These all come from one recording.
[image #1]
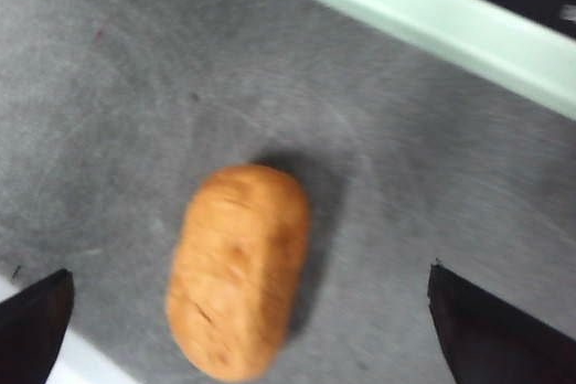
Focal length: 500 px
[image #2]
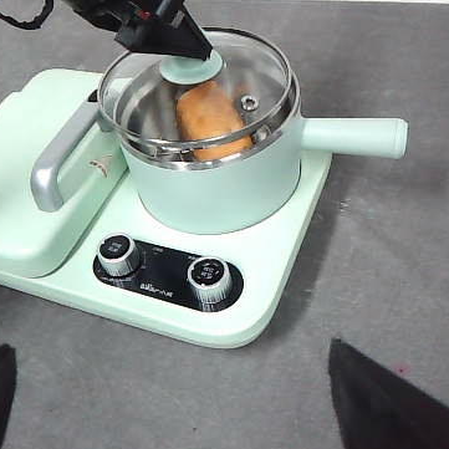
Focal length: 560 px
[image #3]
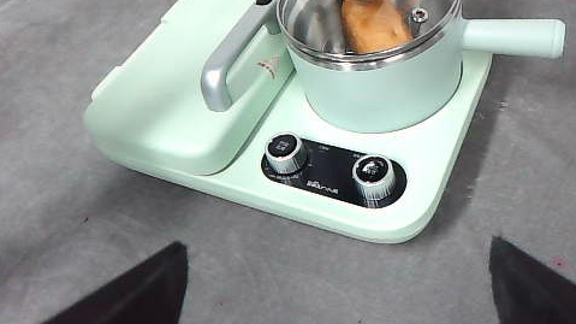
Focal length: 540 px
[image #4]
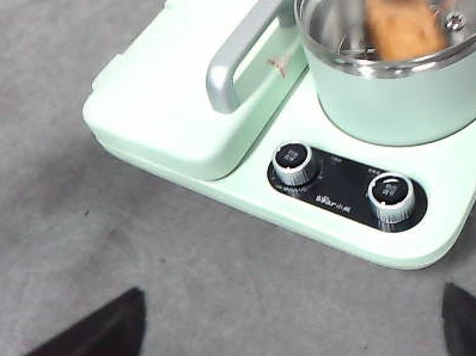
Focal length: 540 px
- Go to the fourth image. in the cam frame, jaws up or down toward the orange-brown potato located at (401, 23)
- The answer is up.
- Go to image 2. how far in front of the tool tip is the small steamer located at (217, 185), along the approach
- 31 centimeters ahead.
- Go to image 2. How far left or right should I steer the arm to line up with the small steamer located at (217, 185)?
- 3 centimeters right, more or less.
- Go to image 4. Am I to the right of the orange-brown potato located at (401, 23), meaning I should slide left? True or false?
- False.
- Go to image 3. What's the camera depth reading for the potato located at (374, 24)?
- Estimated at 45 centimeters.
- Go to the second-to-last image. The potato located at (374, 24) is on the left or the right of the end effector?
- Right, no doubt.
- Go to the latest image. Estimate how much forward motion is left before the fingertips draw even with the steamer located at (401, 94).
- Estimated 27 centimeters.
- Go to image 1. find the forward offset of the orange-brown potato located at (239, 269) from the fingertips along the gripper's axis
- Approx. 6 centimeters.
